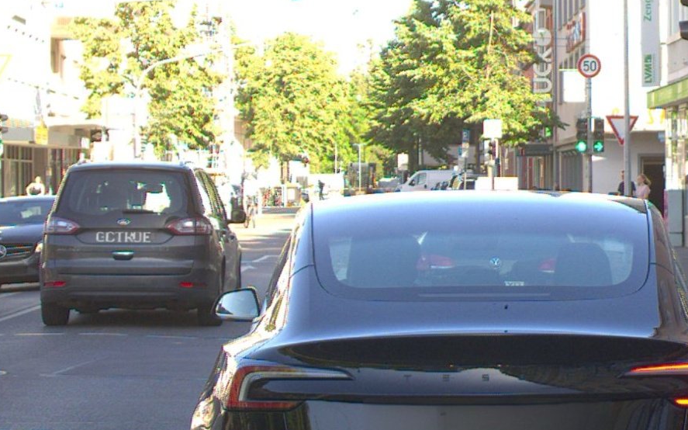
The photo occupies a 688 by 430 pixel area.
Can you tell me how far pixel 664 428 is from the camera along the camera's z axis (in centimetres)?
745

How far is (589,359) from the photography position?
7475 mm

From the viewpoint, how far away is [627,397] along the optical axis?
7405 mm

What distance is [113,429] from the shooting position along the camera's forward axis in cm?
1576

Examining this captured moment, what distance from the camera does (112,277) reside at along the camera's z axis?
1041 inches

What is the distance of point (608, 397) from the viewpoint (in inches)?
293

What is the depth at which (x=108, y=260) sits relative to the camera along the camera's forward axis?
26.5m
